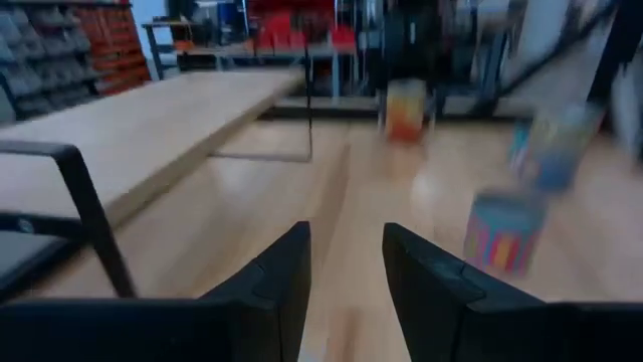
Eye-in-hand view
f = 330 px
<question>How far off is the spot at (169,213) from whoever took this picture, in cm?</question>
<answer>It's 42.1 cm away.</answer>
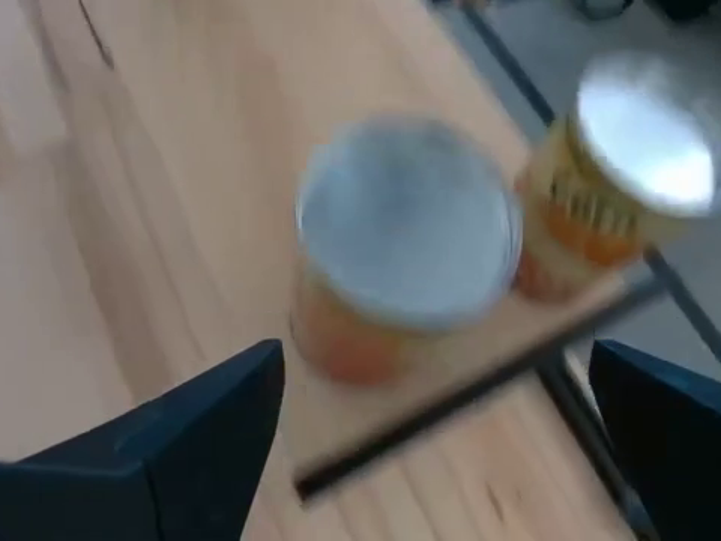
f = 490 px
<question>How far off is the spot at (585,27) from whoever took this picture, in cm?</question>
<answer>It's 188.3 cm away.</answer>
